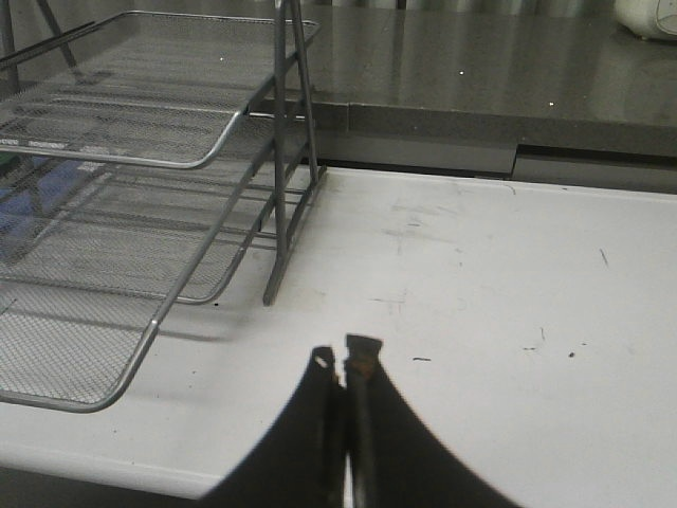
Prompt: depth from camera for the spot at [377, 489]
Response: 0.064 metres

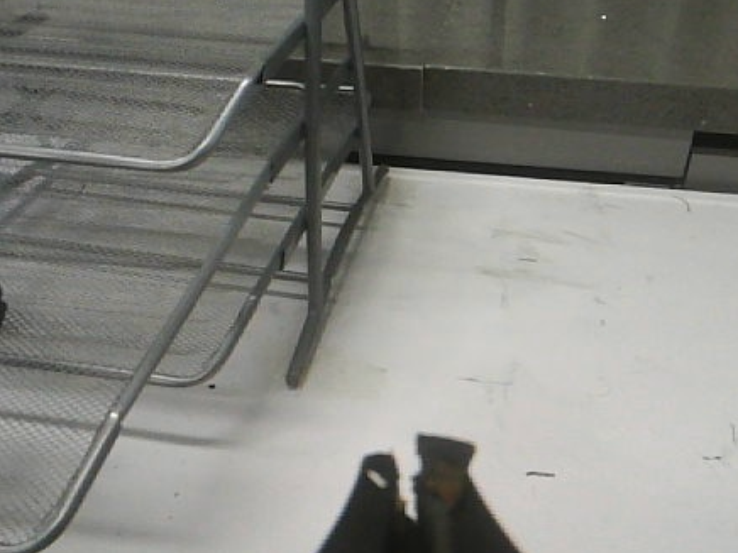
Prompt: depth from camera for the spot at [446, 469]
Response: 0.110 metres

